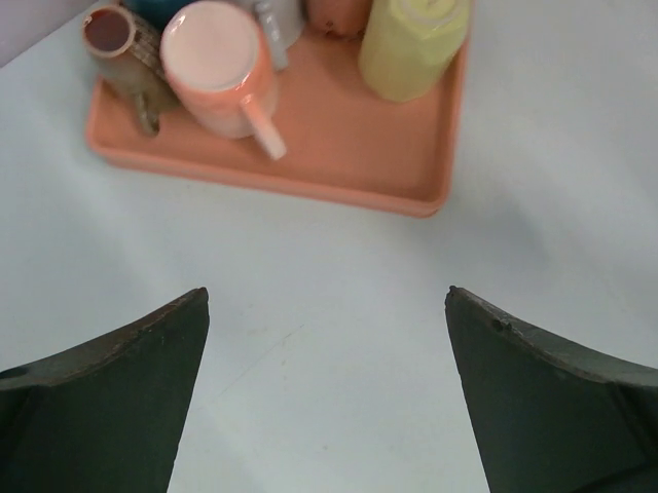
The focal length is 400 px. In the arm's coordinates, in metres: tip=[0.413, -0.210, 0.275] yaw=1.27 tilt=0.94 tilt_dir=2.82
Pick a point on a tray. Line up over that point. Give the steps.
Tray: at (366, 151)
Going straight down, the gripper lands at: (326, 281)
Offset right in the picture ≈ 0.041 m
Offset up in the picture ≈ 0.128 m
Picture right, in the arm's axes = (cos(yaw), sin(yaw)) = (cos(1.27), sin(1.27)) = (0.296, 0.955)
Picture up, in the arm's axes = (-sin(yaw), cos(yaw)) = (-0.955, 0.296)
Move = offset right * picture right + offset up * picture up = 0.041 * (0.296, 0.955) + 0.128 * (-0.955, 0.296) = (-0.110, 0.077) m
Target = tip + move = (0.413, -0.210) + (-0.110, 0.077) = (0.303, -0.133) m
Length of the move = sqrt((-0.110)^2 + 0.077^2) = 0.134 m
Lined up before moving (within 0.02 m)? 0.134 >= 0.02, so no
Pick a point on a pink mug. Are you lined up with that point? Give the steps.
Pink mug: at (213, 48)
Going straight down, the gripper lands at: (326, 281)
Offset right in the picture ≈ -0.085 m
Offset up in the picture ≈ 0.181 m
Picture right, in the arm's axes = (cos(yaw), sin(yaw)) = (cos(1.27), sin(1.27)) = (0.296, 0.955)
Picture up, in the arm's axes = (-sin(yaw), cos(yaw)) = (-0.955, 0.296)
Move = offset right * picture right + offset up * picture up = -0.085 * (0.296, 0.955) + 0.181 * (-0.955, 0.296) = (-0.198, -0.028) m
Target = tip + move = (0.413, -0.210) + (-0.198, -0.028) = (0.215, -0.238) m
Length of the move = sqrt((-0.198)^2 + (-0.028)^2) = 0.200 m
Lined up (within 0.02 m)? 0.200 >= 0.02, so no
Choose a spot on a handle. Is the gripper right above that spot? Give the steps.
Handle: at (265, 133)
Going straight down, the gripper lands at: (326, 281)
Offset right in the picture ≈ -0.050 m
Offset up in the picture ≈ 0.127 m
Picture right, in the arm's axes = (cos(yaw), sin(yaw)) = (cos(1.27), sin(1.27)) = (0.296, 0.955)
Picture up, in the arm's axes = (-sin(yaw), cos(yaw)) = (-0.955, 0.296)
Move = offset right * picture right + offset up * picture up = -0.050 * (0.296, 0.955) + 0.127 * (-0.955, 0.296) = (-0.136, -0.010) m
Target = tip + move = (0.413, -0.210) + (-0.136, -0.010) = (0.277, -0.220) m
Length of the move = sqrt((-0.136)^2 + (-0.010)^2) = 0.136 m
Lined up (within 0.02 m)? 0.136 >= 0.02, so no
